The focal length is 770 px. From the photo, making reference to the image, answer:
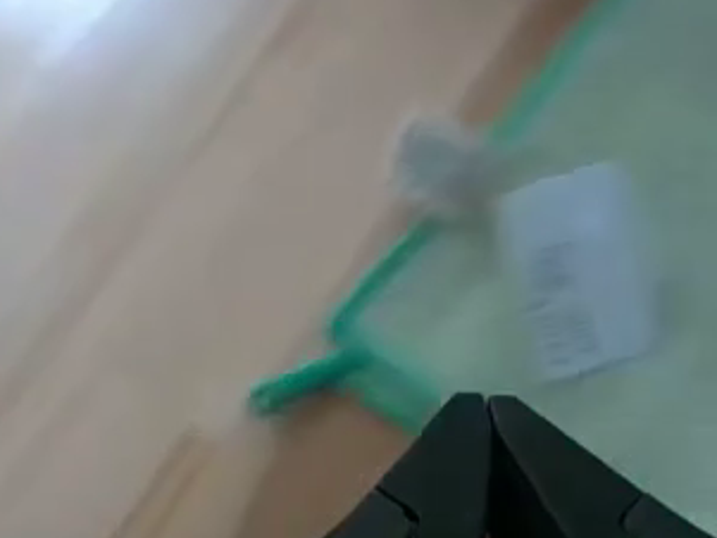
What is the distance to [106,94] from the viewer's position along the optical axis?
27.7 centimetres

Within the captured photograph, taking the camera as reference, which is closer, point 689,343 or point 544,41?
point 689,343

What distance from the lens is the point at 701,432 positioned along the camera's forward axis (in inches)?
7.49

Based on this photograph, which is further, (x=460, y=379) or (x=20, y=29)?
(x=20, y=29)

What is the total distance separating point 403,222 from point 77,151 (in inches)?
4.67

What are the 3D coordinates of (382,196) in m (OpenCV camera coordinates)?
(0.008, -0.022, 0.236)

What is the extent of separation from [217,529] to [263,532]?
1.3 centimetres

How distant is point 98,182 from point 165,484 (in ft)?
0.34

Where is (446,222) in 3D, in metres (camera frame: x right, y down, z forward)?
(0.026, -0.014, 0.228)

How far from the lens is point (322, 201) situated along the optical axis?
0.791 feet

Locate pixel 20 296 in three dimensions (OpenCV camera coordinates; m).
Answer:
(-0.108, 0.009, 0.259)

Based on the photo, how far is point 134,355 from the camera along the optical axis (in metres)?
0.24

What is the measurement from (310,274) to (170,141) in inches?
2.80

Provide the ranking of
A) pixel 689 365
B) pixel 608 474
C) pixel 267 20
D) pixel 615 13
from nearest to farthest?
pixel 608 474
pixel 689 365
pixel 615 13
pixel 267 20

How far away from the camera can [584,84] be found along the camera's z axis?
231 millimetres

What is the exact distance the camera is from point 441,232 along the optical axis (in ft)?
0.75

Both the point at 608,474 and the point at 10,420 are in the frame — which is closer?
the point at 608,474

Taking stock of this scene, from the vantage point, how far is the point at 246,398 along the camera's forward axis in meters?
0.23

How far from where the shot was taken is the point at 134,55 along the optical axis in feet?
0.92

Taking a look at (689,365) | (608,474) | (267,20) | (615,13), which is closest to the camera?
(608,474)

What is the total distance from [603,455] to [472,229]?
74mm

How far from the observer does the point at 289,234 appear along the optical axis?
24.0 centimetres
